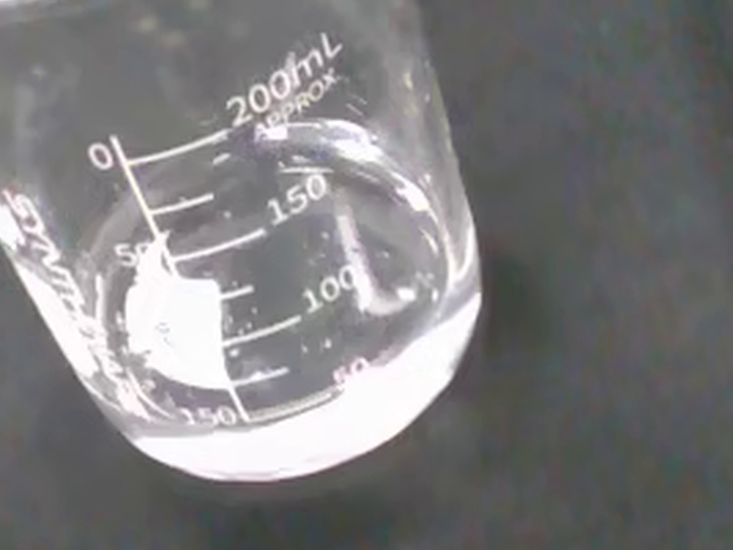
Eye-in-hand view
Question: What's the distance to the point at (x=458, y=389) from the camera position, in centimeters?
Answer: Roughly 24.8 centimeters.

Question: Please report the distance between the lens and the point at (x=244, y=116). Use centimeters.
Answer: About 19.8 centimeters.

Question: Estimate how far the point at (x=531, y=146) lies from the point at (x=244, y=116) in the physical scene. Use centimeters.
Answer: 8.9 centimeters or so.

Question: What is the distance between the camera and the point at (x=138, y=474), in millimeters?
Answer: Looks like 251 millimeters.

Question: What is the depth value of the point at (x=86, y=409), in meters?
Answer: It's about 0.261 meters away.

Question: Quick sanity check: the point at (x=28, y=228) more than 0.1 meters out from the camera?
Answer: yes

